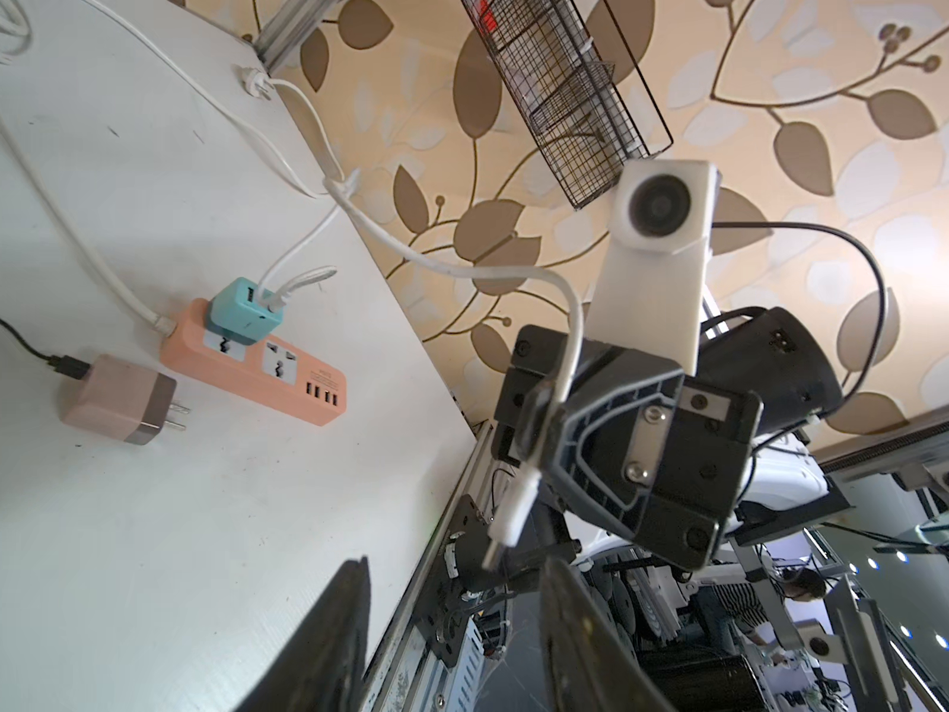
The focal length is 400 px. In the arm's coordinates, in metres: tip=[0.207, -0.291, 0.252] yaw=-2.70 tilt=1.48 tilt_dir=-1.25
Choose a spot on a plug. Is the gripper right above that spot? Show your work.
Plug: pixel (123, 404)
Where the gripper would land: below the image
Offset right in the image: about -0.068 m
Offset up in the image: about 0.136 m
Image right, in the arm's axes = (cos(yaw), sin(yaw)) = (cos(-2.70), sin(-2.70)) = (-0.904, -0.427)
Image up, in the arm's axes = (-sin(yaw), cos(yaw)) = (0.427, -0.904)
Move = offset right * image right + offset up * image up = -0.068 * (-0.904, -0.427) + 0.136 * (0.427, -0.904) = (0.120, -0.094) m
New position = tip + move = (0.207, -0.291) + (0.120, -0.094) = (0.327, -0.385) m
Distance to move = sqrt(0.120^2 + (-0.094)^2) = 0.152 m
Lined up (within 0.02 m)? 0.152 >= 0.02, so no
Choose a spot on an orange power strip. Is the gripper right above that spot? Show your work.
Orange power strip: pixel (265, 372)
Where the gripper would land: below the image
Offset right in the image: about -0.009 m
Offset up in the image: about 0.218 m
Image right, in the arm's axes = (cos(yaw), sin(yaw)) = (cos(-2.70), sin(-2.70)) = (-0.904, -0.427)
Image up, in the arm's axes = (-sin(yaw), cos(yaw)) = (0.427, -0.904)
Move = offset right * image right + offset up * image up = -0.009 * (-0.904, -0.427) + 0.218 * (0.427, -0.904) = (0.101, -0.193) m
New position = tip + move = (0.207, -0.291) + (0.101, -0.193) = (0.308, -0.484) m
Distance to move = sqrt(0.101^2 + (-0.193)^2) = 0.218 m
Lined up (within 0.02 m)? 0.218 >= 0.02, so no
